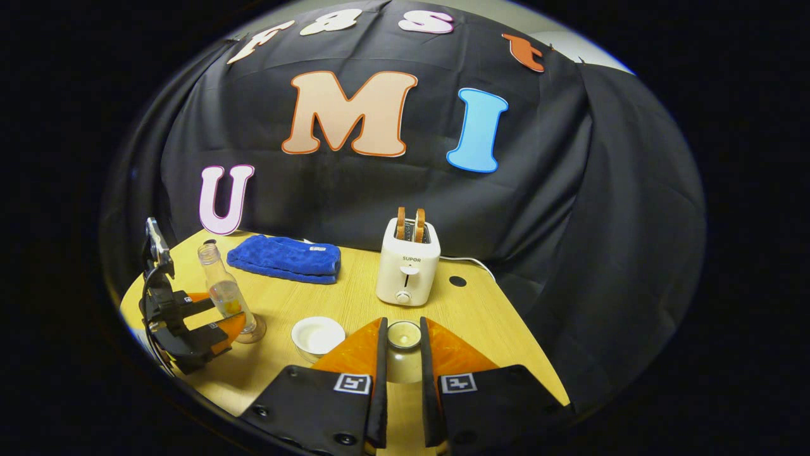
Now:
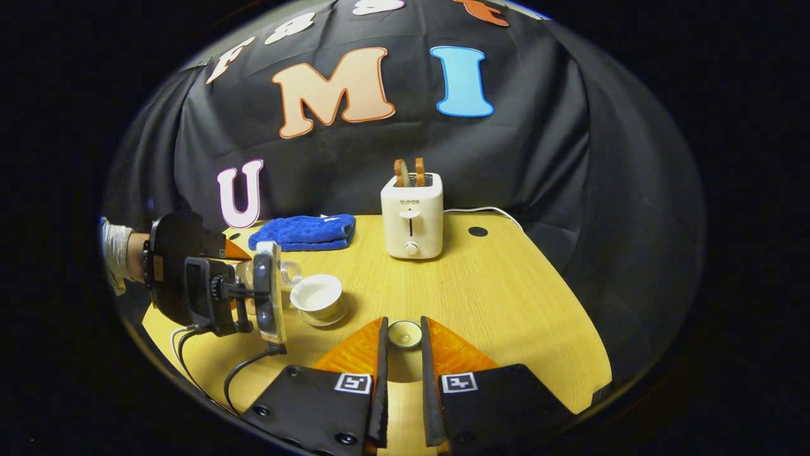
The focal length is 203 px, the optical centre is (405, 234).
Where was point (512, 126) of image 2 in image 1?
[510, 187]
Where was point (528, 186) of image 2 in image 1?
[509, 243]
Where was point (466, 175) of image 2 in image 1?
[455, 228]
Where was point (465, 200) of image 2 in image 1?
[449, 250]
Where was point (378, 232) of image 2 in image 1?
[363, 270]
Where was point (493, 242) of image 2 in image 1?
[471, 293]
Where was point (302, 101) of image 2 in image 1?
[315, 116]
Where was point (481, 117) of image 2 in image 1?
[484, 173]
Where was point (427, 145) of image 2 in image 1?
[426, 192]
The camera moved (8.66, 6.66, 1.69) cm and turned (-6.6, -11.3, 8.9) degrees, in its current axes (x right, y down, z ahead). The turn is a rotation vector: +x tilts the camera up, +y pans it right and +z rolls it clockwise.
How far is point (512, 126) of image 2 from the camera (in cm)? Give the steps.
Same point in image 1: (510, 187)
Lens distortion: too large to triangulate
Depth ≈ 44.3 cm
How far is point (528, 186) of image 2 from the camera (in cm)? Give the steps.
Same point in image 1: (509, 243)
Lens distortion: too large to triangulate
Depth ≈ 52.8 cm
